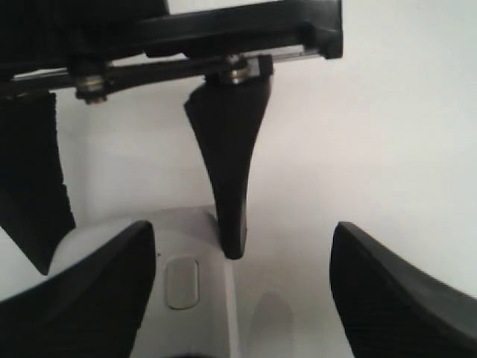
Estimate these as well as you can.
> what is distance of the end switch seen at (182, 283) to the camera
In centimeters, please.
13.7 cm
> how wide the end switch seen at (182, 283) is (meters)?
0.013 m
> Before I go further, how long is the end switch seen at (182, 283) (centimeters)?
1.9 cm
